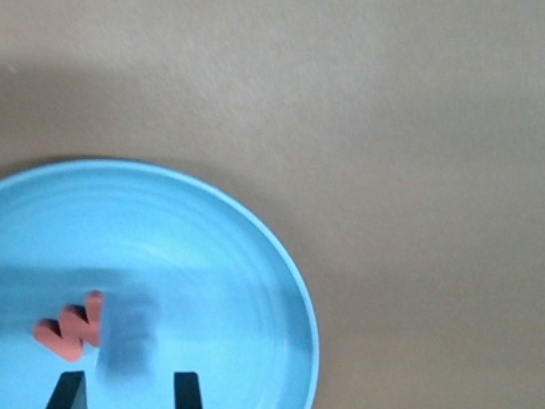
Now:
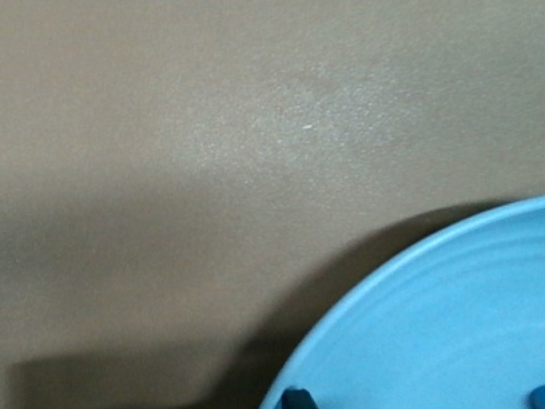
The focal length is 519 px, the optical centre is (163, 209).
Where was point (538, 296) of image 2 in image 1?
[109, 237]
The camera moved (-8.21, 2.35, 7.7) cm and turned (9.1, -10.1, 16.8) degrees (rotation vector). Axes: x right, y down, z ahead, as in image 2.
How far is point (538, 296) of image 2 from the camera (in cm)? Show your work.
In image 1: (109, 237)
Lens distortion: too large to triangulate
Depth ~ 14.7 cm
